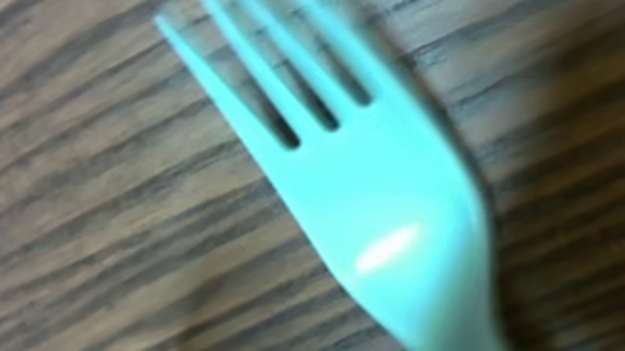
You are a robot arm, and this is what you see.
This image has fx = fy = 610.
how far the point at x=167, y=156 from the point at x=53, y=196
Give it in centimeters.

Around 2.2 cm, point to point.

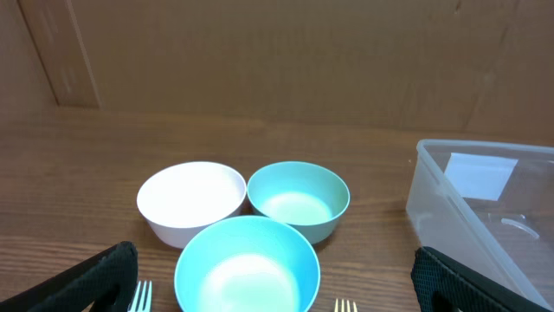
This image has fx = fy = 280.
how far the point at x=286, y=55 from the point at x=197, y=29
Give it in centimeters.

Around 17.8 cm, point to point.

